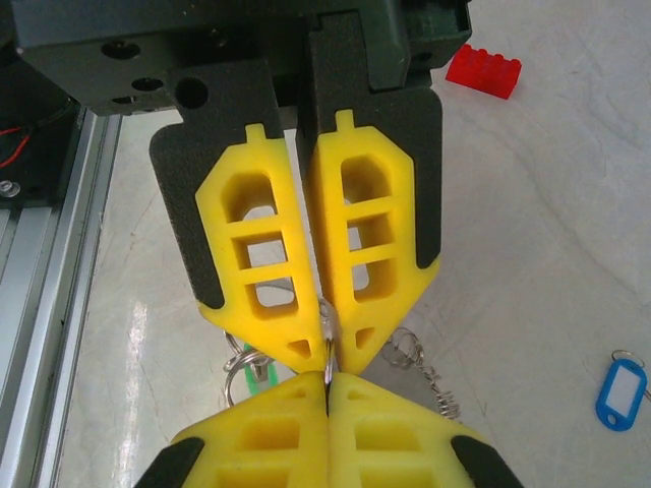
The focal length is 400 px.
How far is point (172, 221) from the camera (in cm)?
8.1
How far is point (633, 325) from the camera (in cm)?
28.1
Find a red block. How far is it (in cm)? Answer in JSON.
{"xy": [489, 73], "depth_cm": 37.4}
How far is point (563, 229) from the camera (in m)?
0.317
